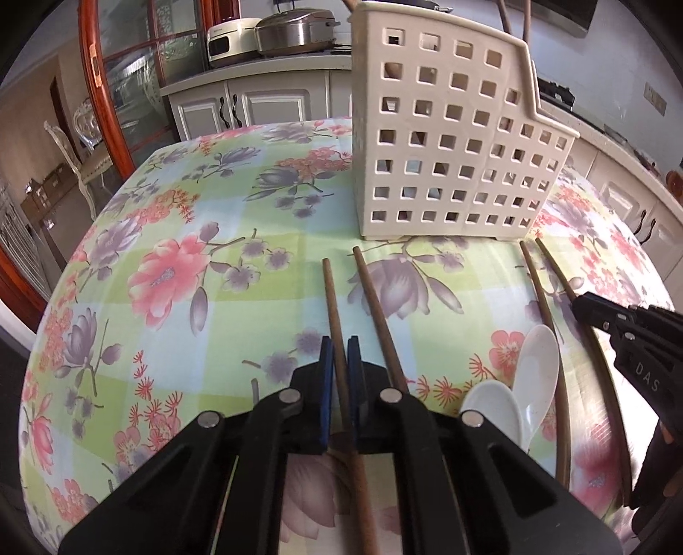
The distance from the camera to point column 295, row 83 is 58.9 cm.
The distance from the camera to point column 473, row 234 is 17.5 cm.
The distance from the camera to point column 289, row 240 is 18.4 cm.
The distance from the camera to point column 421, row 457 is 5.3 cm.
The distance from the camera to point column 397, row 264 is 16.8 cm.
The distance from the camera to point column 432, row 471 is 4.8 cm.
